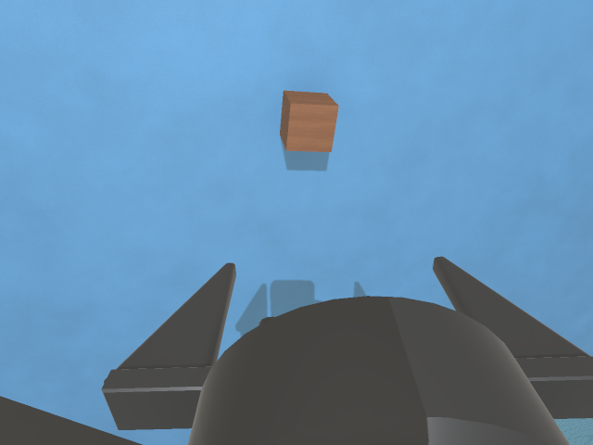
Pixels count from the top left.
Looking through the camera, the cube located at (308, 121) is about 20.8 cm away.
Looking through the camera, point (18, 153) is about 21.6 cm away.
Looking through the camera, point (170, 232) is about 26.1 cm away.
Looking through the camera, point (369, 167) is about 26.0 cm away.
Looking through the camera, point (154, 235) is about 26.0 cm away.
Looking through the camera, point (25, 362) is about 30.1 cm away.
